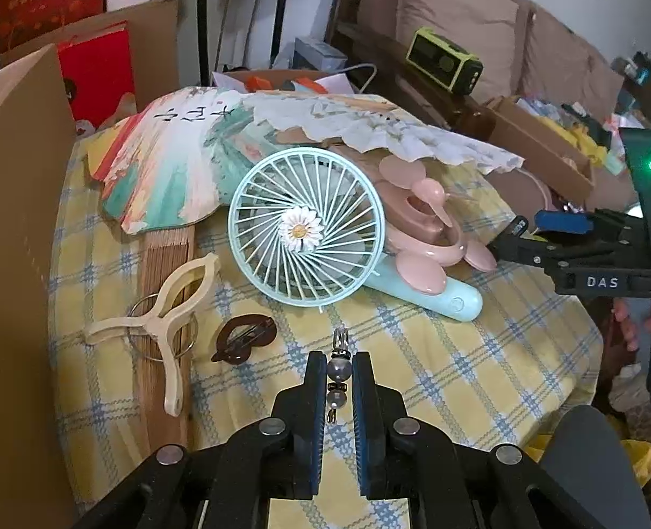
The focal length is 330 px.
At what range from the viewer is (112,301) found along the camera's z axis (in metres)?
0.168

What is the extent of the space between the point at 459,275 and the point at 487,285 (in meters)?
0.024

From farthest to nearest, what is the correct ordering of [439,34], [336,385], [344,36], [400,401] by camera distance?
[344,36] → [439,34] → [336,385] → [400,401]

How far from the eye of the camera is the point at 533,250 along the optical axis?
0.648 ft

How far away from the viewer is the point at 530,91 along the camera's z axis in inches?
40.62

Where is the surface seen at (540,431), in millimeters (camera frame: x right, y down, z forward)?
(139, 108, 161)

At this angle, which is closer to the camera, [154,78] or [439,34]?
[154,78]

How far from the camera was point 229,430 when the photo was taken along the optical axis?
14.0 cm

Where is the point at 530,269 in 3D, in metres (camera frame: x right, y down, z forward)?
(0.177, 0.003, 0.248)

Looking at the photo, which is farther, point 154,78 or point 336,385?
point 154,78

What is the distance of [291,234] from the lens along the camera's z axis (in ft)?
0.549

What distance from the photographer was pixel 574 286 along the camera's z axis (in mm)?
157

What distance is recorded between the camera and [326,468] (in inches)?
5.37

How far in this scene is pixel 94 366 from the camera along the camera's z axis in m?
0.142

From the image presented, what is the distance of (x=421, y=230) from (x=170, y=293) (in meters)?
0.156

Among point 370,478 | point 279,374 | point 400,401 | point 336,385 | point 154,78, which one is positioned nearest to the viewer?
point 370,478

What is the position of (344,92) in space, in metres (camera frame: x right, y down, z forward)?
(0.043, -0.423, 0.734)

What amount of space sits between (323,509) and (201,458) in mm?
88

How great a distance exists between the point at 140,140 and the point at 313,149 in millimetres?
177

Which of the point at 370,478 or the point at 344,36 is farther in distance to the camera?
the point at 344,36

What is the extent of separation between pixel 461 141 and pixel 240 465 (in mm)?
264

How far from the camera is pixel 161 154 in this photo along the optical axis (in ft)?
0.750

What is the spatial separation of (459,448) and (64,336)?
0.203m
